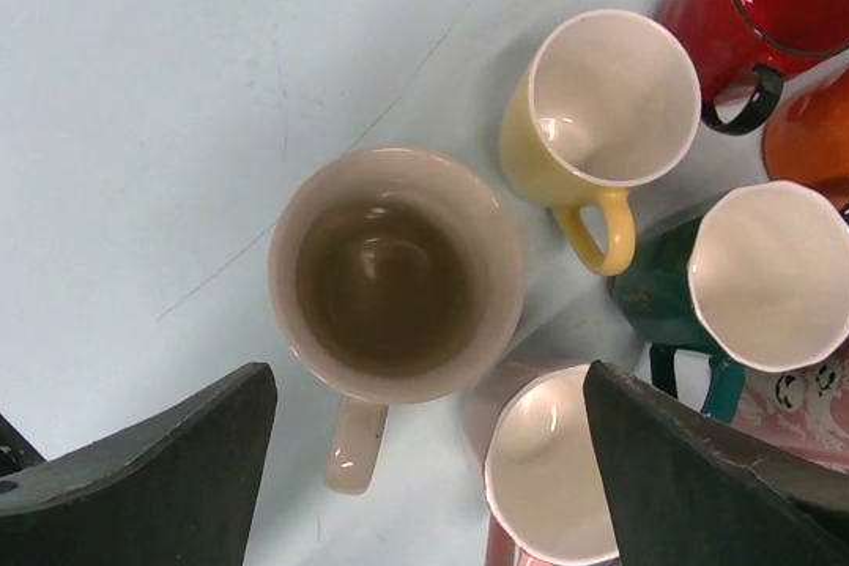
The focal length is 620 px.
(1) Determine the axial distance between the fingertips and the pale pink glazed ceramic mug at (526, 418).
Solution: It's 3.1 inches.
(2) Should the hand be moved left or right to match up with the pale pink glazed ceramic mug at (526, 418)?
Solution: My answer: right.
